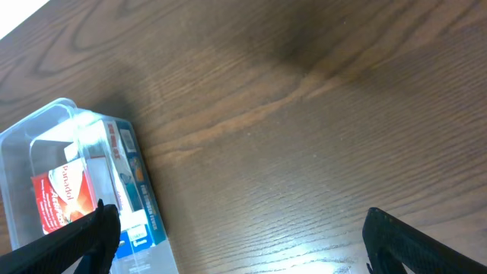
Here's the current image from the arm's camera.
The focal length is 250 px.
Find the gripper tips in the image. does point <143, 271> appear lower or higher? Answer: In the image, point <143, 271> appears lower than the gripper tips.
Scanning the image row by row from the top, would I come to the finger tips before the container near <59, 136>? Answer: No.
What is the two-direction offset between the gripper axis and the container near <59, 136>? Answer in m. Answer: It's 0.241 m left and 0.064 m down.
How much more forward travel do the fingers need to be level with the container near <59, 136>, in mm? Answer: About 220 mm along the axis.
